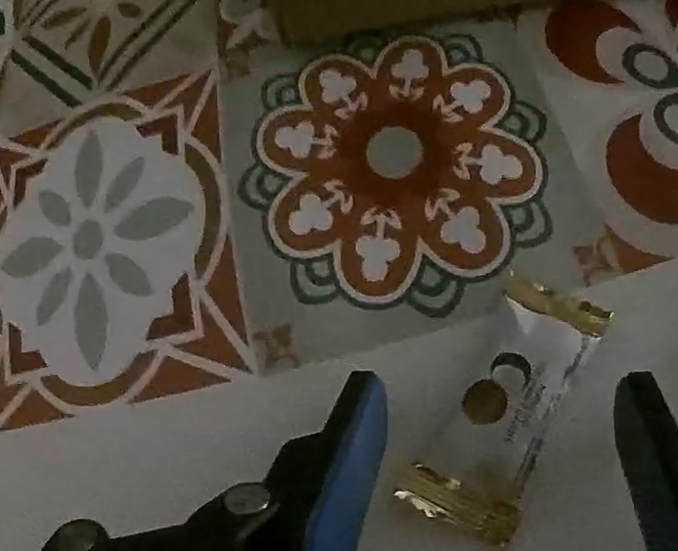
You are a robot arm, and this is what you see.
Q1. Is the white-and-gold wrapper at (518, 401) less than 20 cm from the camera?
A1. Yes

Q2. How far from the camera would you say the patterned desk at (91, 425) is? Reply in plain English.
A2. The photo places the patterned desk at (91, 425) at a depth of 14 cm.

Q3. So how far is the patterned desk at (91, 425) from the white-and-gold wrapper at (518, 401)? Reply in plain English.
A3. The distance of the patterned desk at (91, 425) from the white-and-gold wrapper at (518, 401) is about 11 cm.

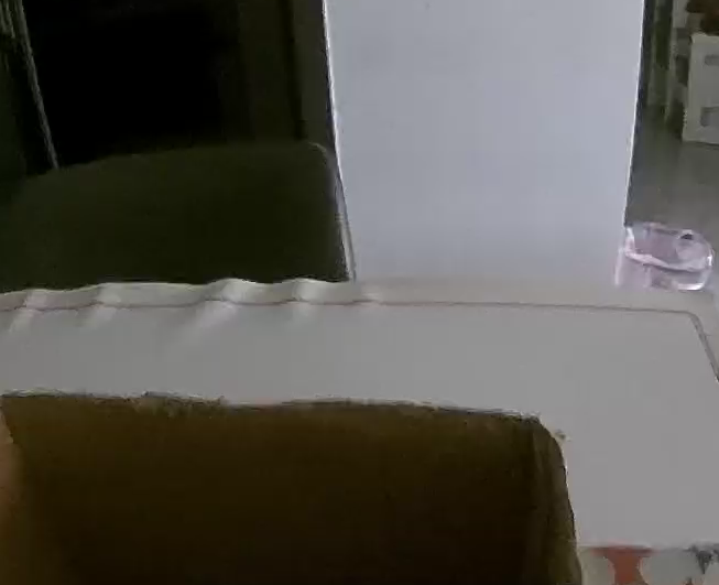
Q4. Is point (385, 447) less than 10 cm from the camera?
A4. No

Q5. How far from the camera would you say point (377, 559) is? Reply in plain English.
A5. The photo places point (377, 559) at a depth of 27 cm.

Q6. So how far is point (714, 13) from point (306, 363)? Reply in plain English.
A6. The distance of point (714, 13) from point (306, 363) is about 346 cm.

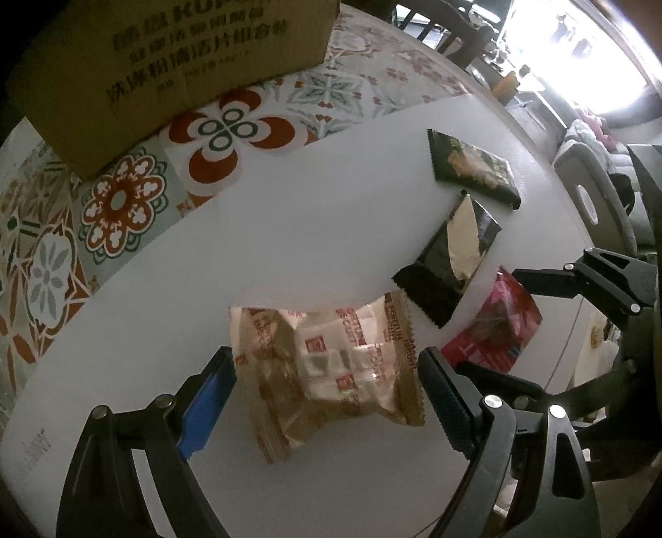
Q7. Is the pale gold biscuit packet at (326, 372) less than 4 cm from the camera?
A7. No

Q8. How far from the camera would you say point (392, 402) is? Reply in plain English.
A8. The photo places point (392, 402) at a depth of 9 cm.

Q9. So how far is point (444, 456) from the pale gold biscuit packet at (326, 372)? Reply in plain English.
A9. The distance of point (444, 456) from the pale gold biscuit packet at (326, 372) is about 11 cm.

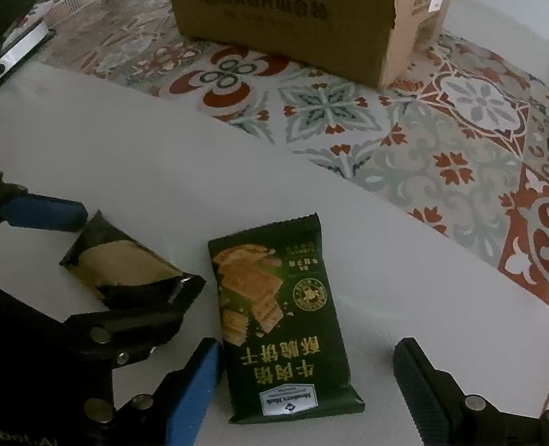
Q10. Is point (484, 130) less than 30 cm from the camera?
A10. Yes

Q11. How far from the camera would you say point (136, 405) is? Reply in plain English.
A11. The photo places point (136, 405) at a depth of 7 cm.

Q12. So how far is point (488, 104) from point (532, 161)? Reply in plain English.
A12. The distance of point (488, 104) from point (532, 161) is about 6 cm.

